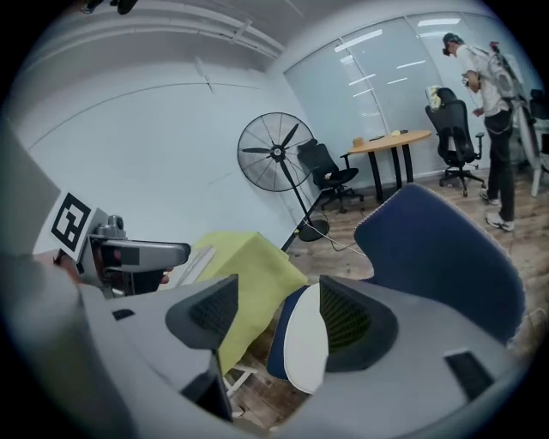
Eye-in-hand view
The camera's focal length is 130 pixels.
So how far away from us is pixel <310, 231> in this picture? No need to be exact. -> 6 ft
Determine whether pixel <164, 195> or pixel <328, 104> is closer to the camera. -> Pixel <164, 195>
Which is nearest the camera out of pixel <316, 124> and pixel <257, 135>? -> Pixel <257, 135>
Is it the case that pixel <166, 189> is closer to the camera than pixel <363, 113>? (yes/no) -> Yes
